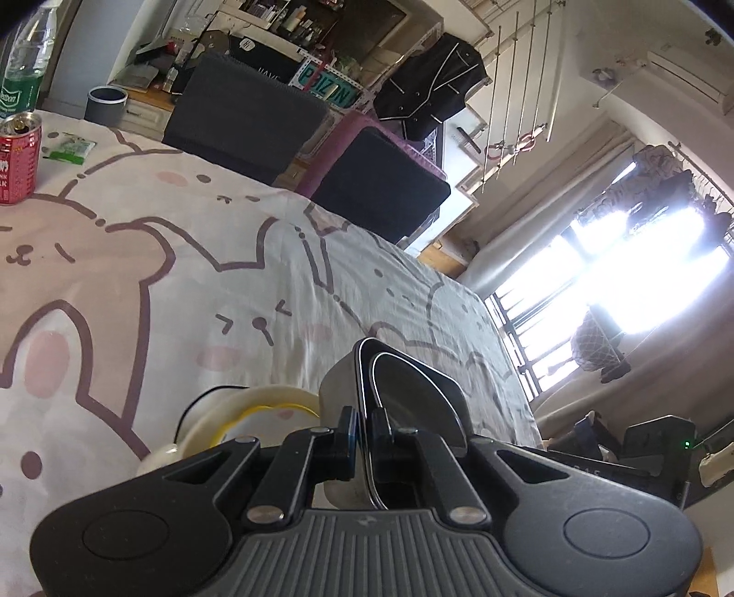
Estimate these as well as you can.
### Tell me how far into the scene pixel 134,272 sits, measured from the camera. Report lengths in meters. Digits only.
0.298

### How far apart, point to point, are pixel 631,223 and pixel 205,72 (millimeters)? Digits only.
2315

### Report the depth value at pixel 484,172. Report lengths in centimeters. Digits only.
221.6

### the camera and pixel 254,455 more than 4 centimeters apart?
yes

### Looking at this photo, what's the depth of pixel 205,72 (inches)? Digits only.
22.7

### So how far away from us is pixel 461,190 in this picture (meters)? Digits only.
2.296

